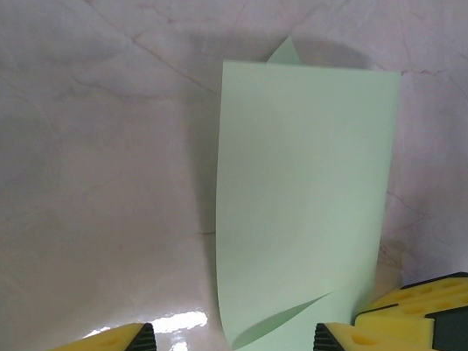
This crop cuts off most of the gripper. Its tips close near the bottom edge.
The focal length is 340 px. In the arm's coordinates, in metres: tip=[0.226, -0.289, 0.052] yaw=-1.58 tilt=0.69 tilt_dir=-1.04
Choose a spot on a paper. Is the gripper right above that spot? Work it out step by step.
Paper: at (307, 134)
Going straight down, the gripper lands at: (176, 301)
Error right in the picture ~ 0.055 m
Error up in the picture ~ 0.060 m
Picture right, in the arm's axes = (cos(yaw), sin(yaw)) = (cos(-1.58), sin(-1.58)) = (-0.009, -1.000)
Picture up, in the arm's axes = (-sin(yaw), cos(yaw)) = (1.000, -0.009)
Move = error right * picture right + error up * picture up = 0.055 * (-0.009, -1.000) + 0.060 * (1.000, -0.009) = (0.060, -0.056) m
Target = tip + move = (0.226, -0.289) + (0.060, -0.056) = (0.286, -0.345) m
Distance to move = sqrt(0.060**2 + (-0.056)**2) = 0.082 m
Lined up (within 0.02 m)? 0.082 >= 0.02, so no
